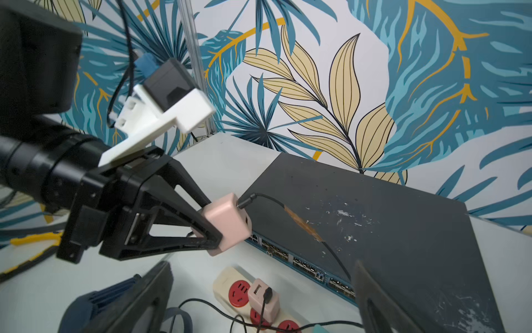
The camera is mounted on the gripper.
sideways alignment to the pink adapter cube (centimetres; count right as positive) = -3
the pink adapter cube offset from the fingertips along pointing direction (centimetres) = 7
